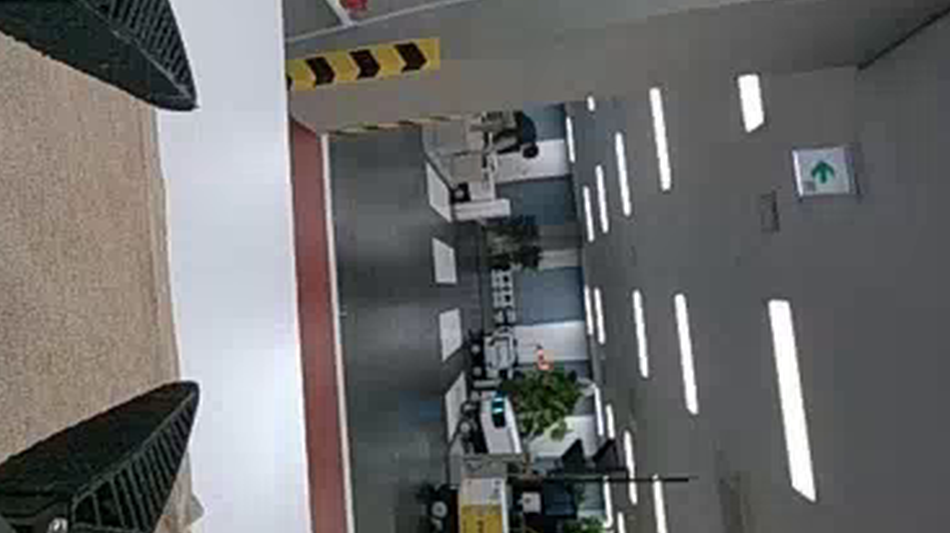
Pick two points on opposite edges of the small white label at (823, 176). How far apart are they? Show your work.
Real span: about 22.9 cm
Edge pixels: (820, 148), (826, 194)
Apparent span = sqrt((826 - 820)^2 + (194 - 148)^2) = 46 px
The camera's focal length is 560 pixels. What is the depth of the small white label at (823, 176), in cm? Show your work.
Distance = focal length * real span / apparent span = 560 * 22.9 / 46 = 278.8 cm
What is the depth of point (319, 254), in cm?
307.2
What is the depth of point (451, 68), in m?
2.32
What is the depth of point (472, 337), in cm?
914.8
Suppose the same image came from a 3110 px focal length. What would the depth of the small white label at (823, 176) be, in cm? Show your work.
Distance = focal length * real span / apparent span = 3110 * 22.9 / 46 = 1548.2 cm
